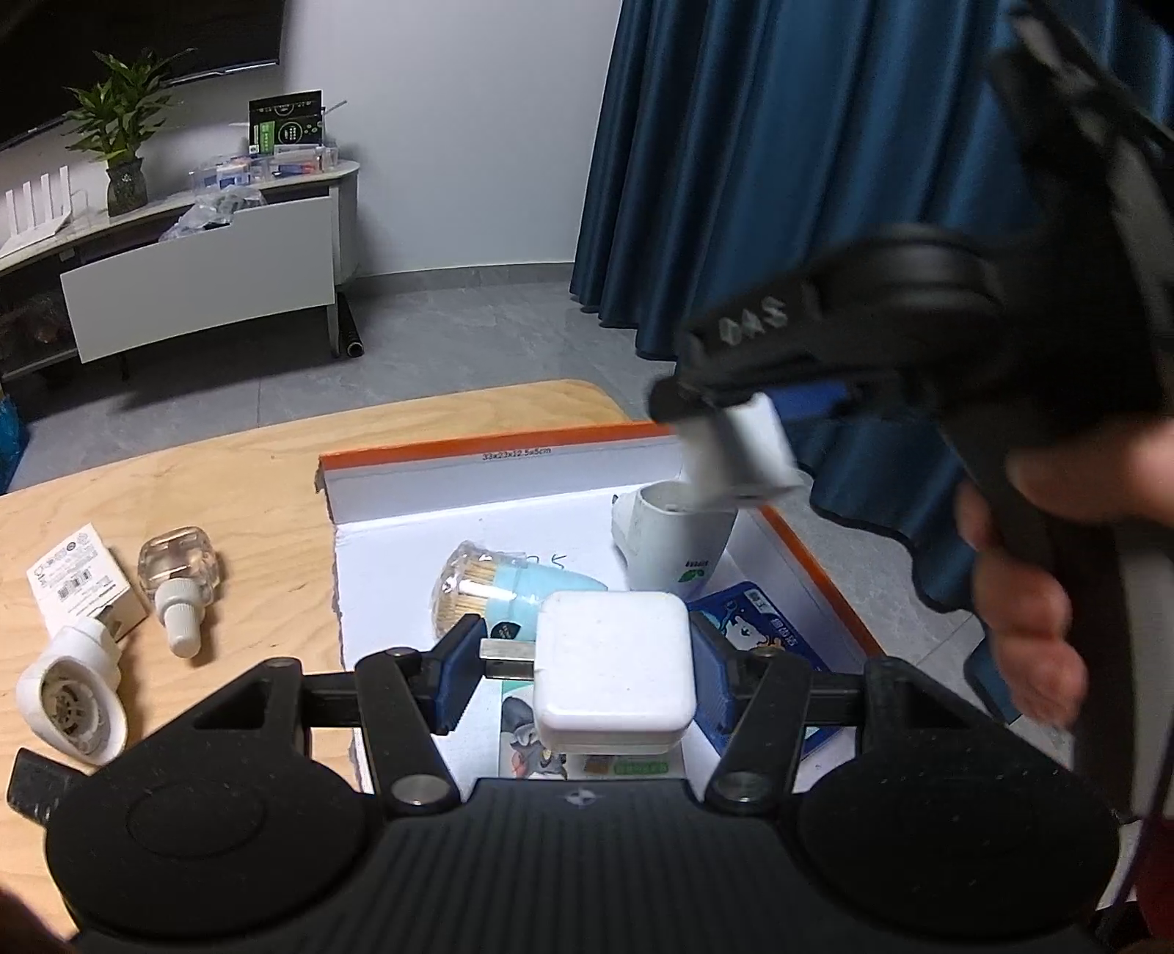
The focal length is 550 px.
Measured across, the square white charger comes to 0.039 metres.
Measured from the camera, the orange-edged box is 0.304 metres away.
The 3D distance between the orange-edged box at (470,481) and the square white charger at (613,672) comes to 0.198 metres.
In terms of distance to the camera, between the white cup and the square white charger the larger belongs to the white cup.
